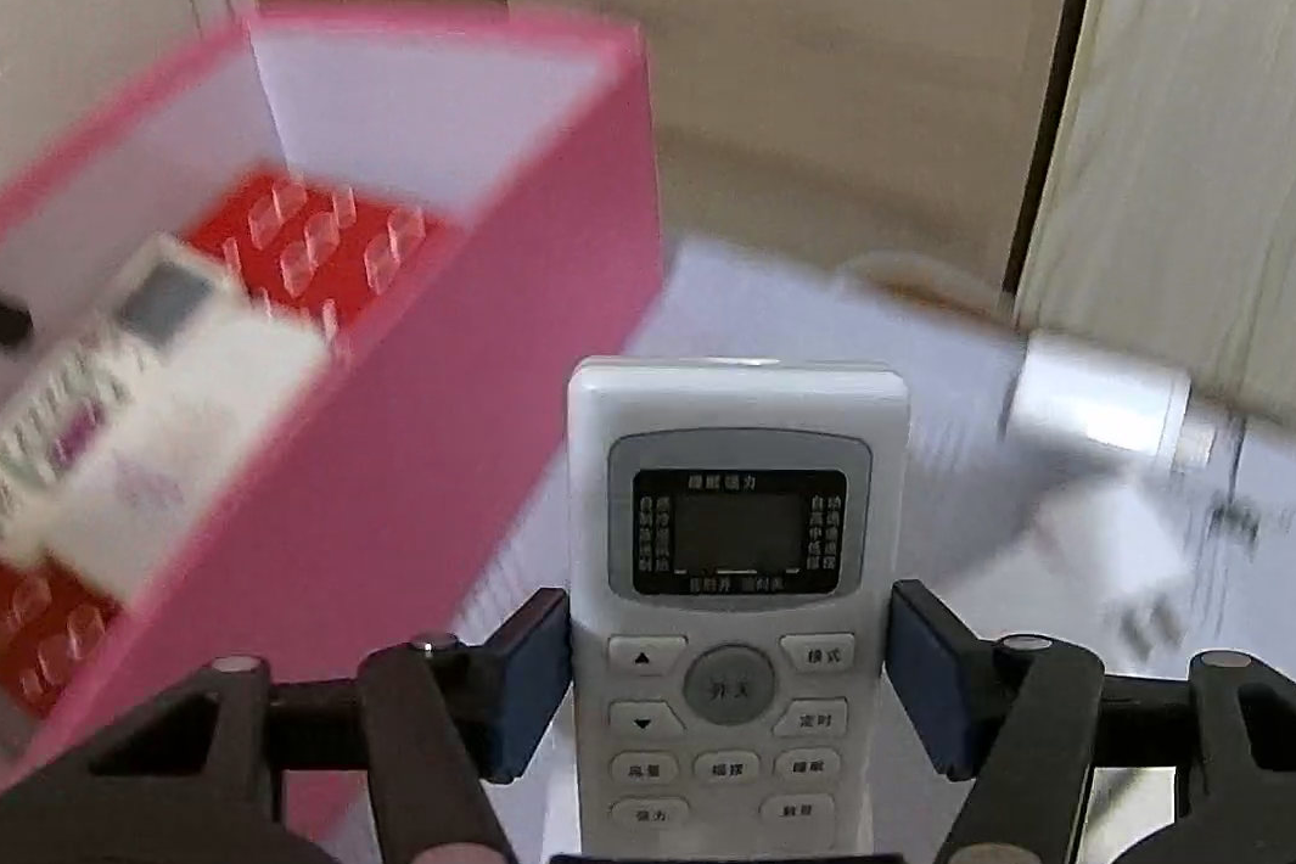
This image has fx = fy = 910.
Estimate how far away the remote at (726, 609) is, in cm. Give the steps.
Real size ≈ 4.3 cm
Edges: (571, 608), (886, 611)
Size in the image = sqrt((886 - 571)^2 + (611 - 608)^2) = 315 px
Depth = focal length * real size / size in the image = 910 * 4.3 / 315 = 12.4 cm
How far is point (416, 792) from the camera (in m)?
0.067
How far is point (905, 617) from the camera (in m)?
0.119
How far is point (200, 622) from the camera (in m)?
0.161
